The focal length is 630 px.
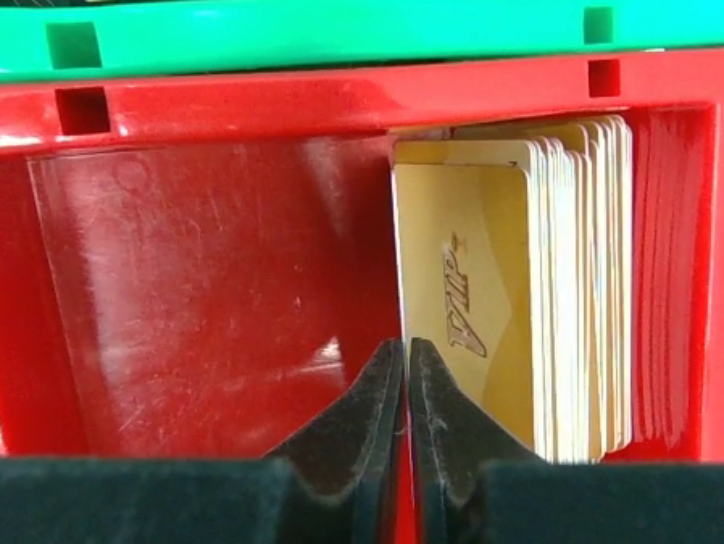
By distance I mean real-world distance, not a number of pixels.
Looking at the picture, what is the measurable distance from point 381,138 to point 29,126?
0.340 ft

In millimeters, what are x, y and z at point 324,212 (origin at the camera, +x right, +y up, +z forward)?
(-10, 17, 185)

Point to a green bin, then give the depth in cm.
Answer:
[379,31], 10.5 cm

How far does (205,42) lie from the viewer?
0.330 ft

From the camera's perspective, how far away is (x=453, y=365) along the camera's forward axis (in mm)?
179

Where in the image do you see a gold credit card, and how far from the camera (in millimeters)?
(468, 281), 166 millimeters

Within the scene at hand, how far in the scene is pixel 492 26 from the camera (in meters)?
0.11

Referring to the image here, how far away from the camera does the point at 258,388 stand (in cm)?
19.2

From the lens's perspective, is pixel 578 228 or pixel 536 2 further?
pixel 578 228

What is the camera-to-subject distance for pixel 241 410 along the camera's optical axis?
0.19m

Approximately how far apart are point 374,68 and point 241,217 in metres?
0.08

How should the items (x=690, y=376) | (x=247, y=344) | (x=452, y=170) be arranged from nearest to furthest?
(x=690, y=376)
(x=452, y=170)
(x=247, y=344)

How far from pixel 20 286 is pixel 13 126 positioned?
0.07m

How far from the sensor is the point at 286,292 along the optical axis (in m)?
0.19

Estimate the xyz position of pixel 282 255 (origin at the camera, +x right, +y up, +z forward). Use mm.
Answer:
(-23, 5, 186)

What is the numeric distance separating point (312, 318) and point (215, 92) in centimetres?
10.0

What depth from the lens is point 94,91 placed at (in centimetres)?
9.9

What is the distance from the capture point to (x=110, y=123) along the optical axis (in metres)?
0.10

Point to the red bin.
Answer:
(331, 104)

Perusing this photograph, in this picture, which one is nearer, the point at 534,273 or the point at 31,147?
the point at 31,147
